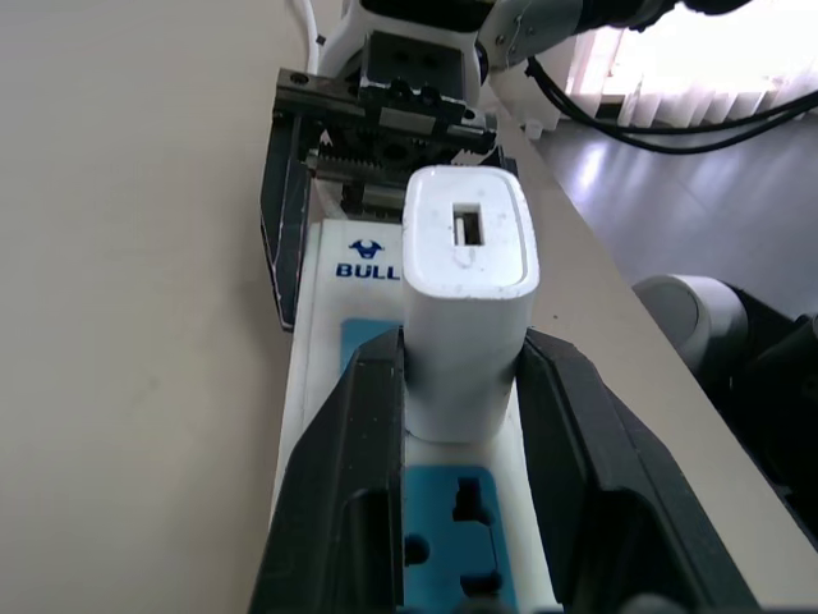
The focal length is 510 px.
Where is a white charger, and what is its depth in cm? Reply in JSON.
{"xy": [469, 248], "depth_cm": 8.8}
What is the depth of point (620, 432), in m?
0.067
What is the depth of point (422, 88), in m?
0.154
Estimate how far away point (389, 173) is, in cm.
16.8
